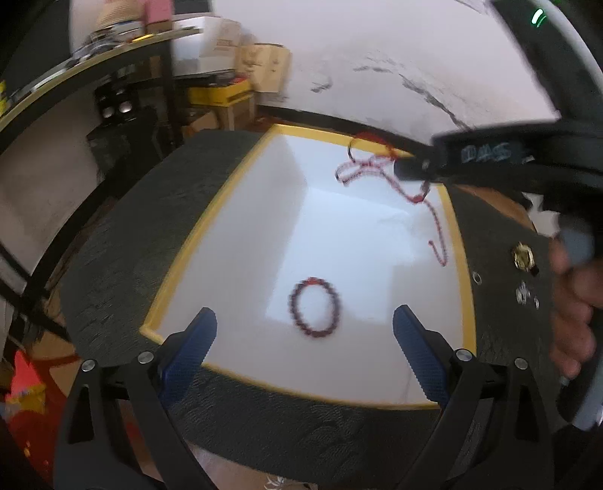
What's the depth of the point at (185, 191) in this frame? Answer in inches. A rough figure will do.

~14 in

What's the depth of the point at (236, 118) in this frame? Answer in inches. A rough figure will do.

~47 in

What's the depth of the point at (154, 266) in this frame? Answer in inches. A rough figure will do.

~11 in

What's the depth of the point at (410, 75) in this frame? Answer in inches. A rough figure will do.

~41 in

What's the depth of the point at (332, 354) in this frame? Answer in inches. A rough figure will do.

~9 in

